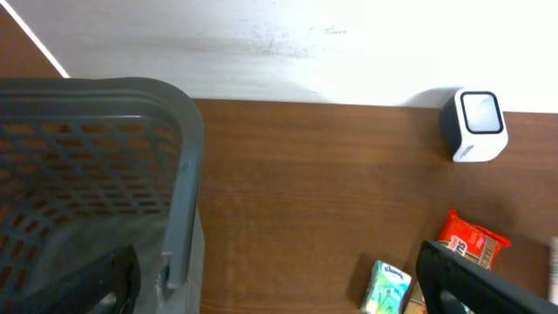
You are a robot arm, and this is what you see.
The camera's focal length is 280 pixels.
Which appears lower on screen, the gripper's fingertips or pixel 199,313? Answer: pixel 199,313
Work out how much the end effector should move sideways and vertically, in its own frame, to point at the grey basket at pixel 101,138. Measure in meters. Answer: 0.18 m to the left / 0.03 m down
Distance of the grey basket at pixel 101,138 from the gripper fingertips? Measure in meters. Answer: ~0.26 m
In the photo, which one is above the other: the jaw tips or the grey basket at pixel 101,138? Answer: the grey basket at pixel 101,138
